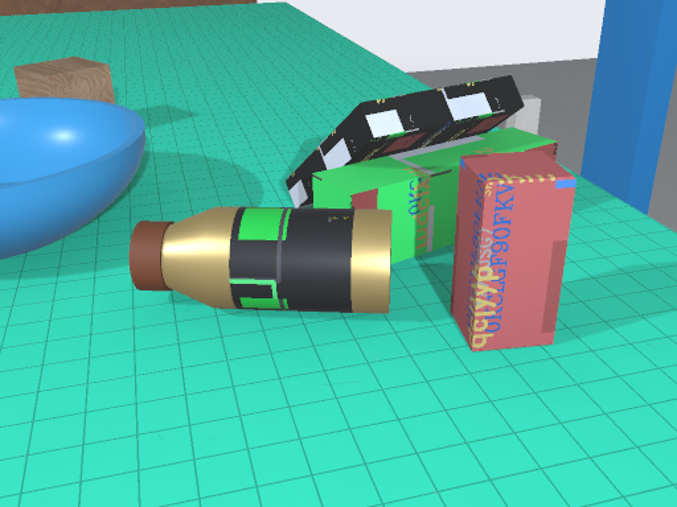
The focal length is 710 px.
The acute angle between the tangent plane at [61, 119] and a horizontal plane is 72 degrees.
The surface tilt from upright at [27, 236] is 44 degrees.
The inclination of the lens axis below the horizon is 26 degrees.
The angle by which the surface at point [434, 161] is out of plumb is 90 degrees.
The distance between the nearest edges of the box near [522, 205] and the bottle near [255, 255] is 2.6cm.
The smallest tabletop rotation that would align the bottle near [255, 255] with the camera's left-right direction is 5 degrees.
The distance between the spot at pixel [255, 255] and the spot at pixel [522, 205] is 10.3cm.
